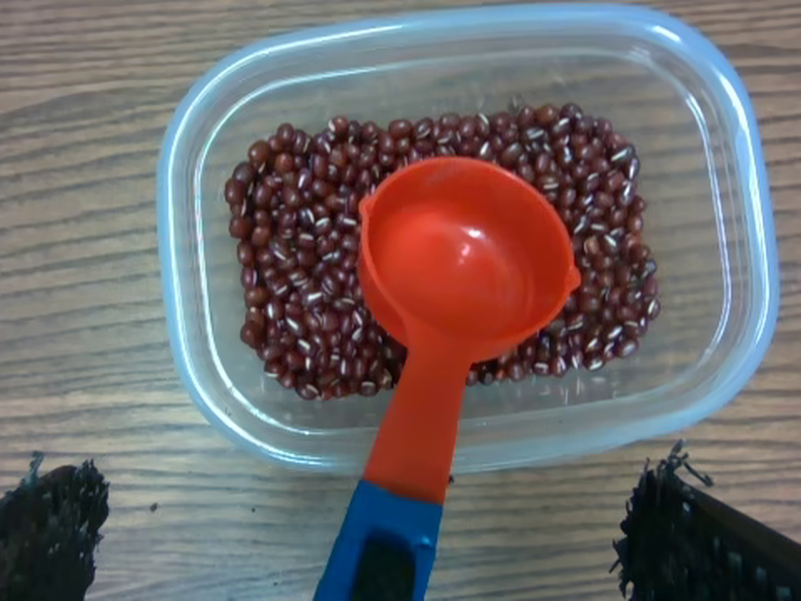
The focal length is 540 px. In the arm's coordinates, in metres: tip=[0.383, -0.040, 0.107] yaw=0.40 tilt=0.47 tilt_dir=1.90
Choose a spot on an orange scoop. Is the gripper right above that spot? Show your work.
Orange scoop: at (468, 269)
Where the gripper would land: (365, 450)
Error right in the picture ≈ 0.034 m
Error up in the picture ≈ 0.047 m
Picture right, in the arm's axes = (cos(yaw), sin(yaw)) = (cos(0.40), sin(0.40)) = (0.921, 0.389)
Picture up, in the arm's axes = (-sin(yaw), cos(yaw)) = (-0.389, 0.921)
Move = error right × picture right + error up × picture up = 0.034 × (0.921, 0.389) + 0.047 × (-0.389, 0.921) = (0.013, 0.057) m
Target = tip + move = (0.383, -0.040) + (0.013, 0.057) = (0.396, 0.017) m
Distance to move = √(0.013² + 0.057²) = 0.058 m
Lined up (within 0.02 m)? 0.058 ≥ 0.02, so no
